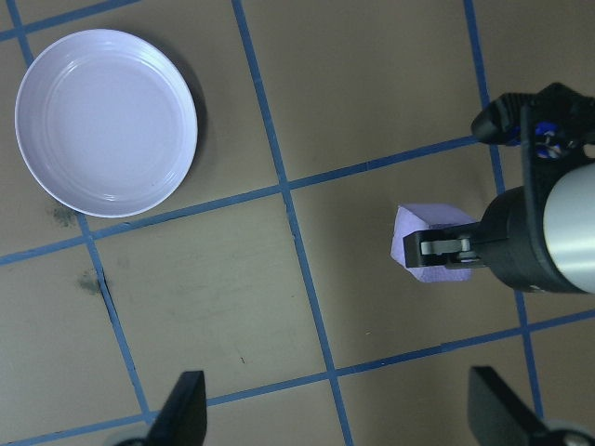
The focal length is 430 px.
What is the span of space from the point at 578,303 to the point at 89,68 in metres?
0.63

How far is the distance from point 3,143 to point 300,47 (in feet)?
1.17

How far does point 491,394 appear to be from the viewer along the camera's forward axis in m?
0.13

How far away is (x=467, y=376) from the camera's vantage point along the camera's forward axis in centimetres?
53.0

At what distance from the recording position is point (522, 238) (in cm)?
24.8

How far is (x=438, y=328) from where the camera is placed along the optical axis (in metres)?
0.52

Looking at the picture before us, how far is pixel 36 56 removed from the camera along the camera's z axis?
47.6 cm

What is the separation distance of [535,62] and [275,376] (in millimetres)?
472

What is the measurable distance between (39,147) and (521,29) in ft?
1.79

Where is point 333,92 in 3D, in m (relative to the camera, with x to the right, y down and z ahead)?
(0.034, -0.143, 0.479)

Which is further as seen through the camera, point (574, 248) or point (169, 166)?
point (169, 166)

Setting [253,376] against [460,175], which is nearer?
[460,175]

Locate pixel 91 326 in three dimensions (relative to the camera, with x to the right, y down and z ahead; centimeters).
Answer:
(-25.9, 13.0, 52.6)

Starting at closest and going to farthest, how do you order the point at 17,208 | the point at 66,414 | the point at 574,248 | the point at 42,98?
the point at 574,248 → the point at 42,98 → the point at 17,208 → the point at 66,414

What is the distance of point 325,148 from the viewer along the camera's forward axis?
489 millimetres

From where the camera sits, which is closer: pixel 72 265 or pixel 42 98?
pixel 42 98

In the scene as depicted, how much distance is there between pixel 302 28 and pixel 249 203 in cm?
20.3

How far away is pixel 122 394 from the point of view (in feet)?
1.77

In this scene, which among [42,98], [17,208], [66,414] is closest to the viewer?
[42,98]

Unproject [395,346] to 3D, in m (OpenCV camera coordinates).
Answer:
(0.113, 0.154, 0.525)

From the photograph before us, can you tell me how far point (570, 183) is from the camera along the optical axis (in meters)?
0.23

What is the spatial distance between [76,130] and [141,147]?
75 millimetres

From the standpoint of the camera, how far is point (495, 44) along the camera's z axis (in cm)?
46.9
